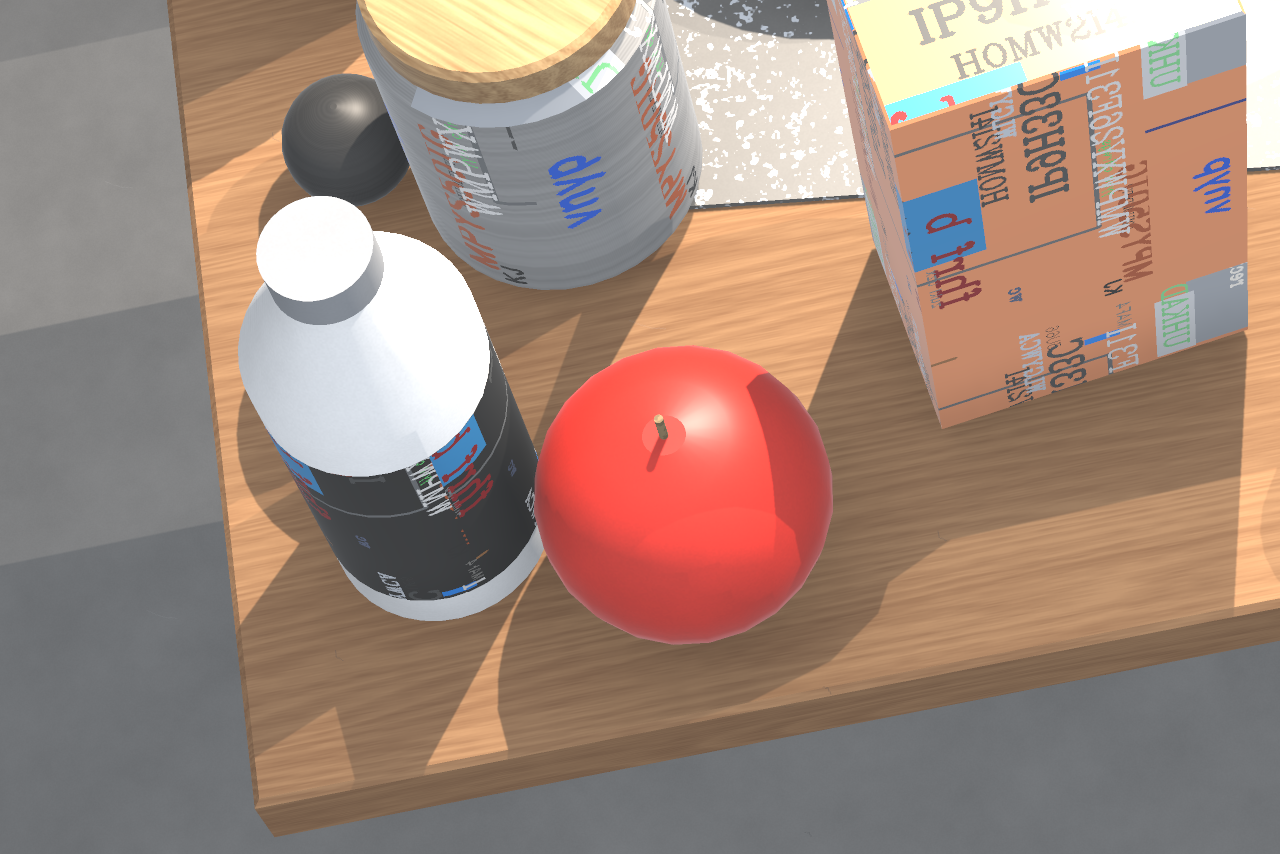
How far away from the viewer does the bottle near (390, 412) sit in millimeters? Number only.

964

So how far away from us is the box near (1050, 183) in this picture in millimeters? Number only.

964

Guess how far pixel (1260, 87) is from the lens. In millimeters, please. Number only.

1104

Does the ball near (343, 141) fall at a range of less than 2000 millimeters from the camera? (yes/no)

Yes.

How far from the camera would you say pixel (647, 711) is in millimeters? Number only.

1049

Next: depth of pixel (1238, 841) minus depth of pixel (513, 123). In millimeters, please. Number only.

727

Estimate, in the real 3D scene, the distance from the bottle near (390, 412) to pixel (196, 614). In millimeters, please. Number only.

930

What's the depth of pixel (287, 446) in this frame in millimeters? Number only.

983

